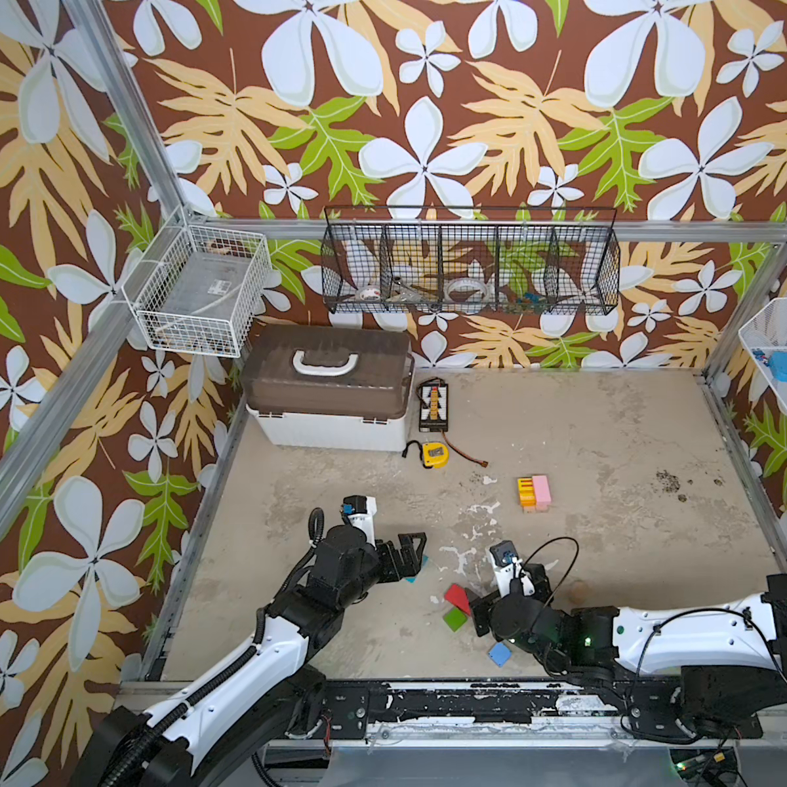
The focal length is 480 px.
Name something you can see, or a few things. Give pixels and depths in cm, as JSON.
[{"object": "yellow tape measure", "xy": [436, 455], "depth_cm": 104.4}, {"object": "red black cable", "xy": [482, 462], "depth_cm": 105.1}, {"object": "black orange battery charger", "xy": [433, 403], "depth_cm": 114.2}, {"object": "brown lid tool box", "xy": [329, 404], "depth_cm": 97.3}]
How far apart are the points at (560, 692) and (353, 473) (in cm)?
57.4
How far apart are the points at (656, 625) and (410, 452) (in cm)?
64.8
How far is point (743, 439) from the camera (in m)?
1.15
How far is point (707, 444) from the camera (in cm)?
110.0
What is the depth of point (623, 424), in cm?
113.0
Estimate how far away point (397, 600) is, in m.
0.87
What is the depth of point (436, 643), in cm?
82.9
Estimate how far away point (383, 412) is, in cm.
96.3
